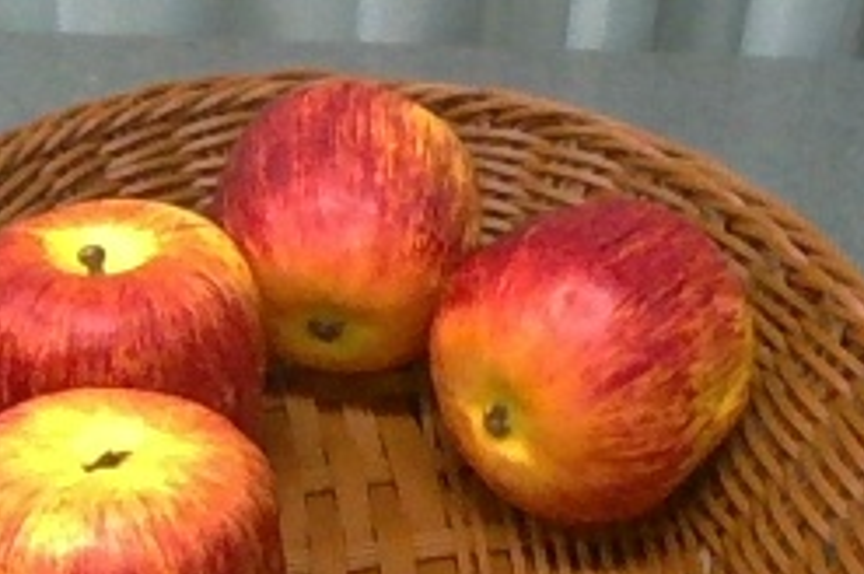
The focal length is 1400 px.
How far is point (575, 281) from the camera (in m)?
0.296
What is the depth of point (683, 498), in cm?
32.9
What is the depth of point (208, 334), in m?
0.301
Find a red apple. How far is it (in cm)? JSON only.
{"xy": [351, 187], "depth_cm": 34.3}
